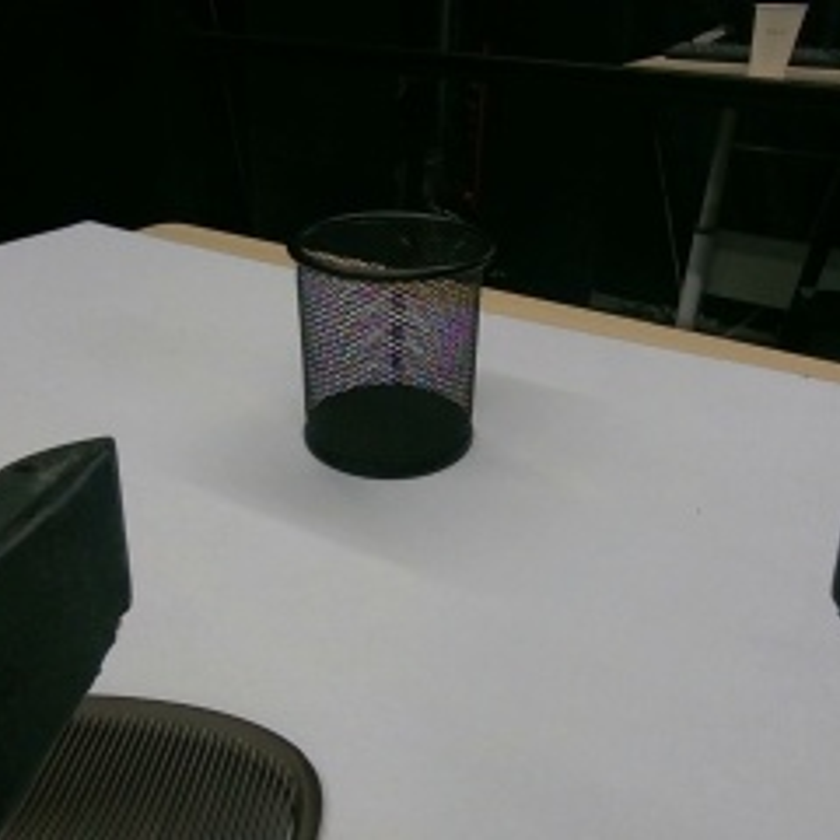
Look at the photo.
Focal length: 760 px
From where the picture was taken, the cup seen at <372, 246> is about 360 mm away.
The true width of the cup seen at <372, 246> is 75 mm.
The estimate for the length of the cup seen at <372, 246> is 126 mm.
